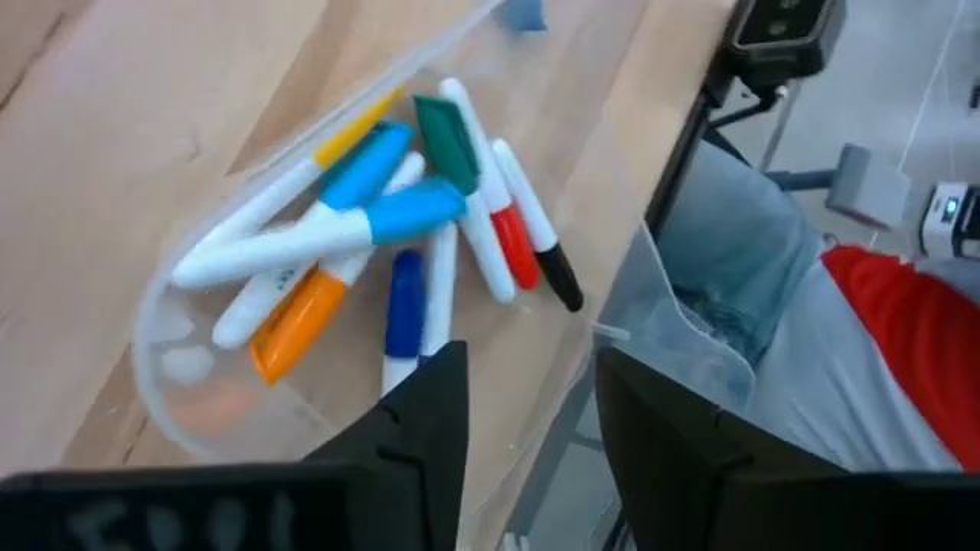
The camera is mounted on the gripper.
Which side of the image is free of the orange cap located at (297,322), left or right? right
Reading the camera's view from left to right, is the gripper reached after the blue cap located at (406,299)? yes
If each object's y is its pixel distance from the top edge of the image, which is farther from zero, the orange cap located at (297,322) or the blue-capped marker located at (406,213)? the orange cap
